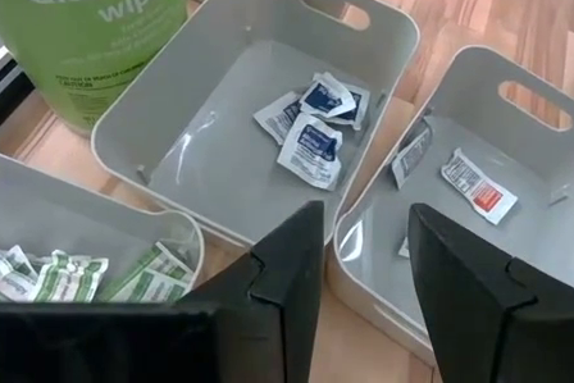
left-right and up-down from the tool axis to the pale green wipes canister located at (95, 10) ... 0.126 meters to the left, 0.053 meters up.
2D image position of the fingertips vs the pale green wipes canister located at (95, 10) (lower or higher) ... Lower.
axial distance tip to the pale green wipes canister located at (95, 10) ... 0.113 meters.
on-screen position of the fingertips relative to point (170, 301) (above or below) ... Above.
